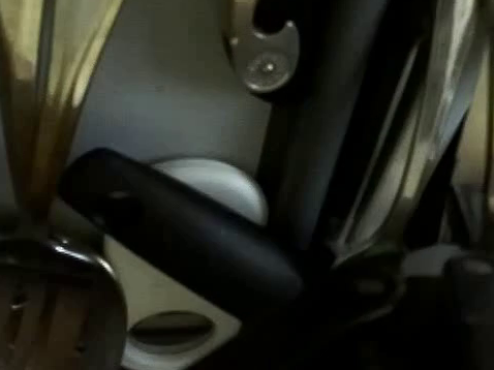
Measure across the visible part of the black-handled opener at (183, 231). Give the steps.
True size ≈ 2.5 cm
Opposite edges: (161, 270), (205, 194)
Size in the image = √((205 − 161)² + (270 − 194)²) = 88 px
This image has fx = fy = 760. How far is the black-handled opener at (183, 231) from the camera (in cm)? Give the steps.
Depth = focal length × true size / size in the image = 760 × 2.5 / 88 = 21.6 cm
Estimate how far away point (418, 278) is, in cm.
13.1
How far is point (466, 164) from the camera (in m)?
0.182
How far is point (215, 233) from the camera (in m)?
0.204
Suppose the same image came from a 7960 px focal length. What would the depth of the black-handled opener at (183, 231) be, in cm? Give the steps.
Depth = focal length × true size / size in the image = 7960 × 2.5 / 88 = 226.1 cm
